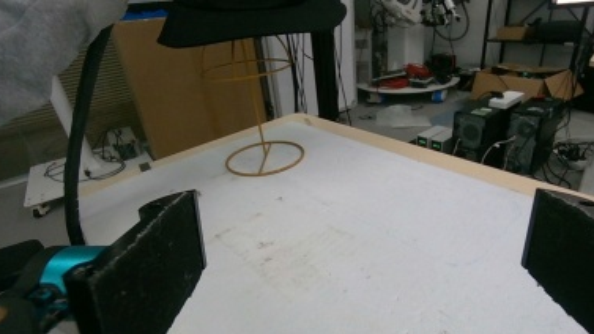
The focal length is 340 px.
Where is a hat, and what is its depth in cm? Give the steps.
Pixel: (204, 21)
Endpoints: (166, 23), (339, 23)
Apparent span = 339 - 166 = 173 px
True span ~ 25.6 cm
Distance = focal length * true span / apparent span = 340 * 25.6 / 173 = 50.3 cm
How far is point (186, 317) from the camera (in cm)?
35.9
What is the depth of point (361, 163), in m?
0.645
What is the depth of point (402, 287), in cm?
37.0
